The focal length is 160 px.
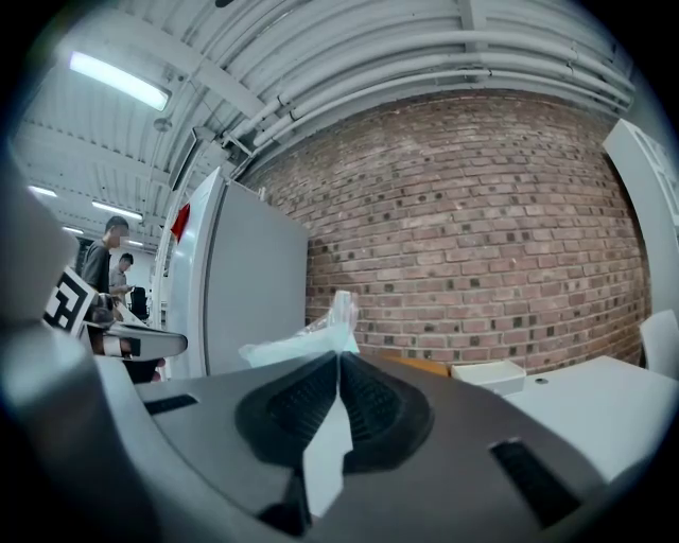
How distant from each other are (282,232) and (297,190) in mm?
608

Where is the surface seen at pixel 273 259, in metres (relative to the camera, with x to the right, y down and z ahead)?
(-0.289, -0.057, 0.656)

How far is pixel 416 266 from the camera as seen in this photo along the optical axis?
673 millimetres

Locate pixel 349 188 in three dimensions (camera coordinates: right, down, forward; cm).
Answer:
(5.4, -51.1, 90.7)

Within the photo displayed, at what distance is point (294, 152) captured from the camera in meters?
1.282

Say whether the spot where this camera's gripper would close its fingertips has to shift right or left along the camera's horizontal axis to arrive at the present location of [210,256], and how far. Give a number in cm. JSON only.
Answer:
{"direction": "left", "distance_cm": 39.4}

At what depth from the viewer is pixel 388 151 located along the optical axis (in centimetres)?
82.4

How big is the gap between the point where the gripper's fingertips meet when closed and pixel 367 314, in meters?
0.667

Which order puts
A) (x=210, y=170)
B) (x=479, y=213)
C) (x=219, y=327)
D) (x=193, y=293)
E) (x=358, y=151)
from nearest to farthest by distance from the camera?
(x=193, y=293), (x=219, y=327), (x=479, y=213), (x=358, y=151), (x=210, y=170)

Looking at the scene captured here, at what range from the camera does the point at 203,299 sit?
1.260ft

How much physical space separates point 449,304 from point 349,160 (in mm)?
1031

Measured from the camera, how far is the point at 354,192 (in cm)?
88.2

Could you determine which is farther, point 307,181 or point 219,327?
point 307,181

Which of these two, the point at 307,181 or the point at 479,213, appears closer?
the point at 479,213

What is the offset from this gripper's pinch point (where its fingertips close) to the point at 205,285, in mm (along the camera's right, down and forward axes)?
(-395, -13, 288)

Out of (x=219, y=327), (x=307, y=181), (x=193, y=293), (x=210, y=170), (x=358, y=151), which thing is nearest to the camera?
(x=193, y=293)

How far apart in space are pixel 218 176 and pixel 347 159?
0.836m

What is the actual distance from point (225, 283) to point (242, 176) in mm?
1974

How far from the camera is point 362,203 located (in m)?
0.848

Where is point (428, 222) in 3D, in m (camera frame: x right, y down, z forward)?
(0.404, -0.233, 0.673)

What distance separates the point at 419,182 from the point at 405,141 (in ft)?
1.139

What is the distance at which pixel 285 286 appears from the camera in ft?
2.361

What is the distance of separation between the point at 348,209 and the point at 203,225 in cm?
71.2

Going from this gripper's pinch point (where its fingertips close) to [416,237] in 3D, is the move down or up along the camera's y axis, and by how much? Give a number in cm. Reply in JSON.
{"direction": "up", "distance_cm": 21.6}

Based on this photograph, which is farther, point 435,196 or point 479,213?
point 435,196

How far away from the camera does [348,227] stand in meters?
0.864

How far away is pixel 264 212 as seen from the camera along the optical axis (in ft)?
2.023
